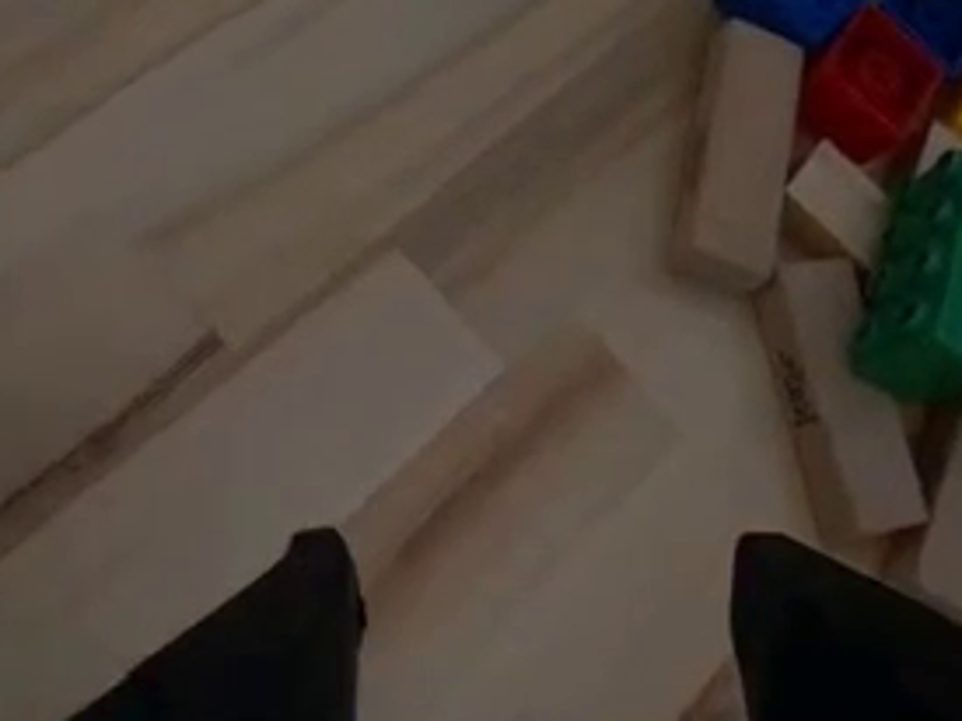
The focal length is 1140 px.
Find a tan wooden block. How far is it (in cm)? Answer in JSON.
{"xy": [746, 138], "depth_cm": 31.4}
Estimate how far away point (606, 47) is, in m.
0.324
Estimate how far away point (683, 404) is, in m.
0.304
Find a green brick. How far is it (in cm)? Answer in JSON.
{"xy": [942, 295], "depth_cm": 28.0}
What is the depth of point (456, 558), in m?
0.274
